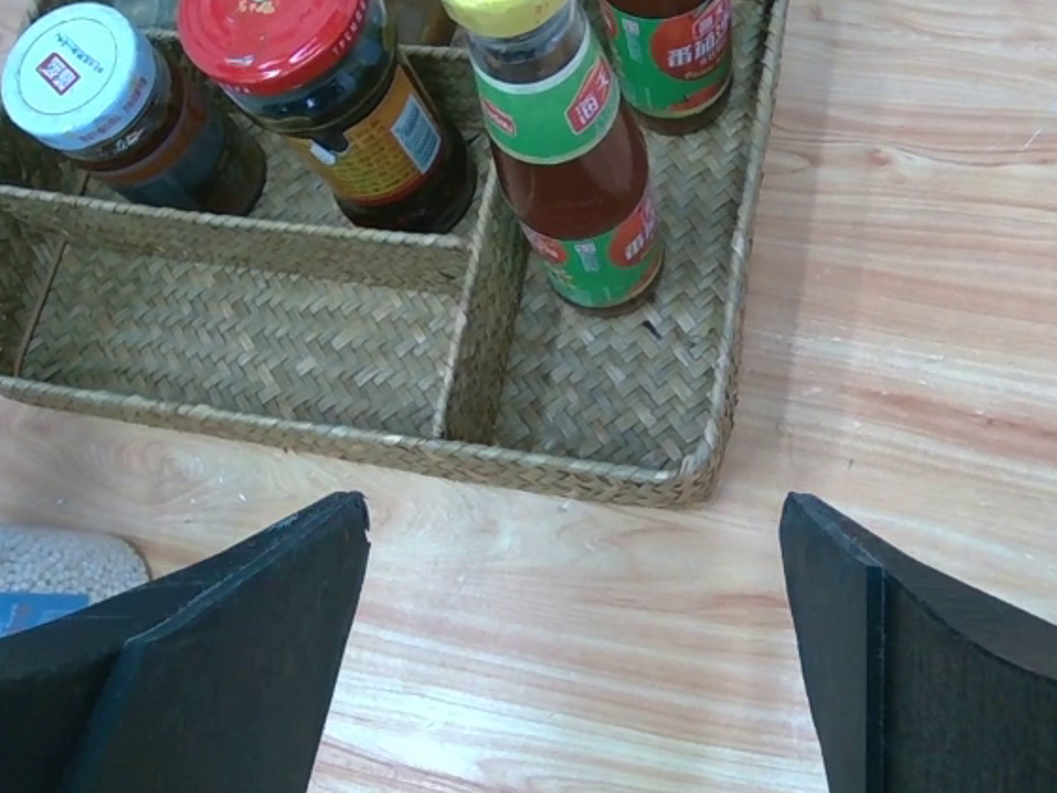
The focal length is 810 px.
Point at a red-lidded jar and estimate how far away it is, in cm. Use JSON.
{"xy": [285, 31], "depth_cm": 25.9}
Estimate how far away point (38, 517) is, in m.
0.386
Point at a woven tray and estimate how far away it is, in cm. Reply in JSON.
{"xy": [279, 328], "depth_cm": 38.9}
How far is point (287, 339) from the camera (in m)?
0.387
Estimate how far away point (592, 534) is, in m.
0.344
